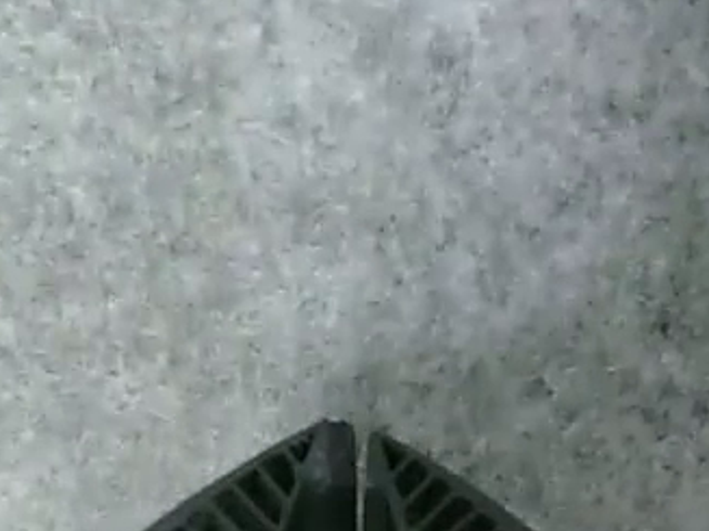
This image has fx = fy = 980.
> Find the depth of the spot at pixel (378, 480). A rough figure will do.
Approximately 12 centimetres.
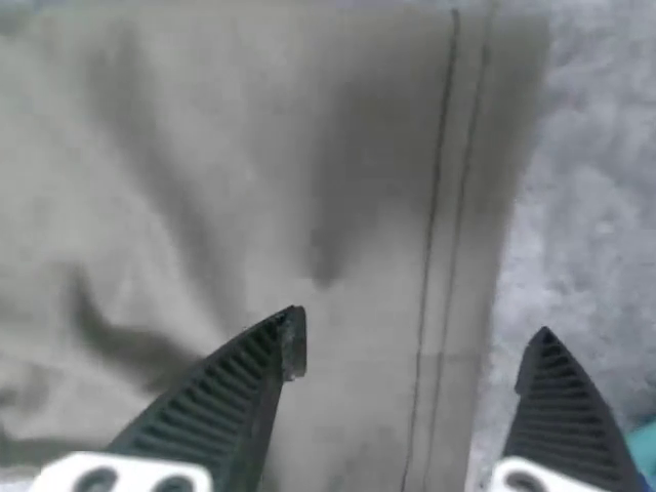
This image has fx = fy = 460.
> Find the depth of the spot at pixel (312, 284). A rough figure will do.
Approximately 15 centimetres.
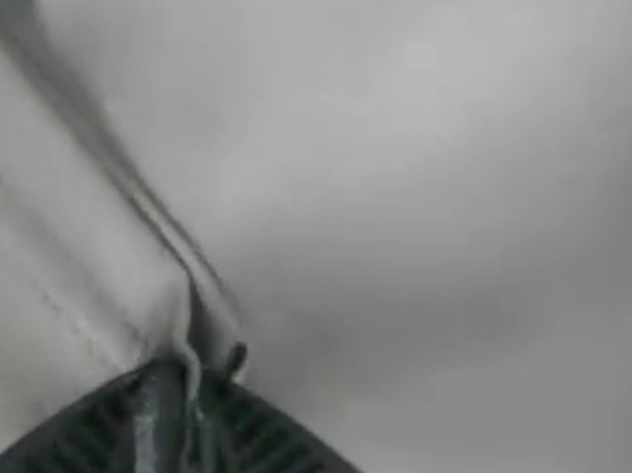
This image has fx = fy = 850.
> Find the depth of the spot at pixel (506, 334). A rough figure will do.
Approximately 14 centimetres.
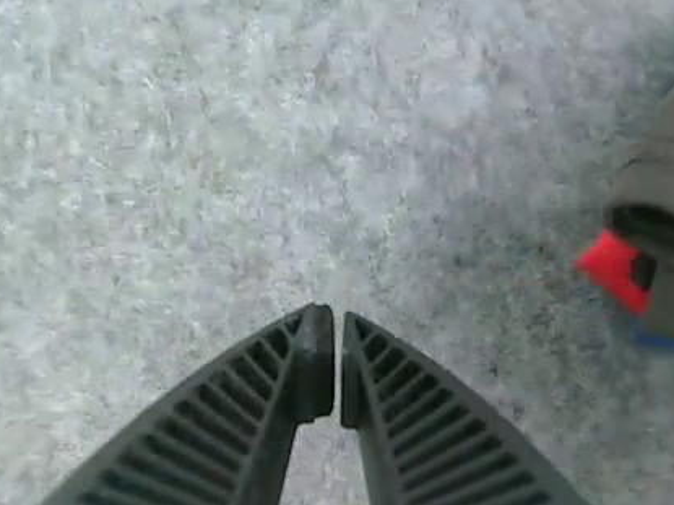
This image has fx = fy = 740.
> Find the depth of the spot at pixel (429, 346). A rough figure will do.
Approximately 21 centimetres.
